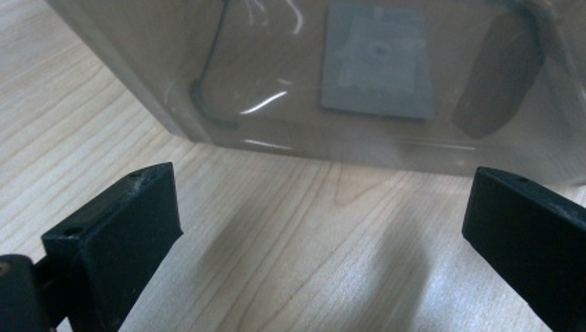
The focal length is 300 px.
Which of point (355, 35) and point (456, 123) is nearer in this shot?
point (456, 123)

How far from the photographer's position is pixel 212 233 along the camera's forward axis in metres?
0.11

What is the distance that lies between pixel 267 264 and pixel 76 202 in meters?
0.08

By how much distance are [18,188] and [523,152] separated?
0.20 m

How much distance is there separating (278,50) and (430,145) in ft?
0.29

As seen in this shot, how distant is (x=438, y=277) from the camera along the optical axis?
110mm

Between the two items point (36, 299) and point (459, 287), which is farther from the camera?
point (459, 287)

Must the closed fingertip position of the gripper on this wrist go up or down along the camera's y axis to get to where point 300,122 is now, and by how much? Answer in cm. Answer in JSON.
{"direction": "up", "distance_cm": 2.7}

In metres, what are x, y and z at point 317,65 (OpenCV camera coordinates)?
(0.012, -0.050, 0.149)

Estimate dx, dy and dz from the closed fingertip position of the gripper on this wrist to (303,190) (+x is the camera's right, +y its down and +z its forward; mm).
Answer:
(-5, 2, 8)

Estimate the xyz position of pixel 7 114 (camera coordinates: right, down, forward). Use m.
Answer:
(-0.128, -0.023, 0.133)

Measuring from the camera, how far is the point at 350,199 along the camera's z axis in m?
0.12

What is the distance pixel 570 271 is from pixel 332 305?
6.7cm

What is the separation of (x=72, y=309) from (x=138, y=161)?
0.08m

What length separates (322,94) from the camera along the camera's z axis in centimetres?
14.2

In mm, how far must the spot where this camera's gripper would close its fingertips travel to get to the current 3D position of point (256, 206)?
26

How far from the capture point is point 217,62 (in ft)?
0.49

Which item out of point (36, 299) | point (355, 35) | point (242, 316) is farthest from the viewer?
point (355, 35)

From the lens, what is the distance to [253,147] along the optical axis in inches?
5.08

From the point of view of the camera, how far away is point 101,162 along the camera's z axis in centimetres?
12.5

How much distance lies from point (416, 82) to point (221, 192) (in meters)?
0.10

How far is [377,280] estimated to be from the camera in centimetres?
10.9

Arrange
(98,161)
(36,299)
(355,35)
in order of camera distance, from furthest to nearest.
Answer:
(355,35), (98,161), (36,299)

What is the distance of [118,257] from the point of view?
64 millimetres

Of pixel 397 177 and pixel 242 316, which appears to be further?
pixel 397 177

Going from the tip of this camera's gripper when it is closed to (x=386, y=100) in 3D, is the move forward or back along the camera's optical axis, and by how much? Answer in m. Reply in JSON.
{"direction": "forward", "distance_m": 0.028}

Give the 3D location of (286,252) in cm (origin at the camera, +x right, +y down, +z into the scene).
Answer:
(-0.2, 3.2, 11.2)
